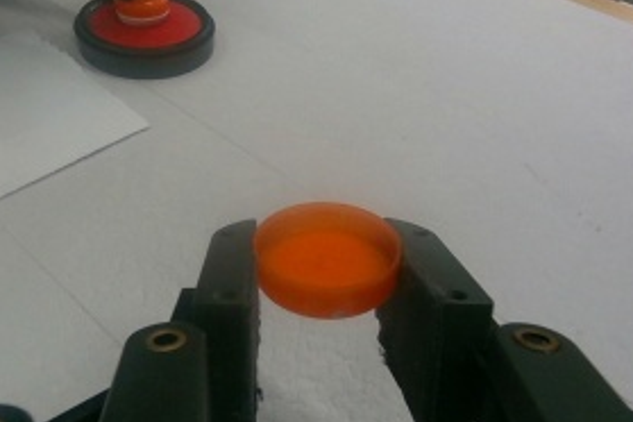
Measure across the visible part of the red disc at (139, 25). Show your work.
Actual span: about 5.4 cm
Edges: (89, 27), (200, 23)
Span in the image = sqrt((200 - 89)^2 + (27 - 23)^2) = 111 px
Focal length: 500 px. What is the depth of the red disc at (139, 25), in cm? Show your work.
Depth = focal length * actual span / span in the image = 500 * 5.4 / 111 = 24.3 cm
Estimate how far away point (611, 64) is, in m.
0.293
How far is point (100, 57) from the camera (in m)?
0.230
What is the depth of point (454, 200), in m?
0.201
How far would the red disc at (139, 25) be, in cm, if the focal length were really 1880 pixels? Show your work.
Depth = focal length * actual span / span in the image = 1880 * 5.4 / 111 = 91.5 cm
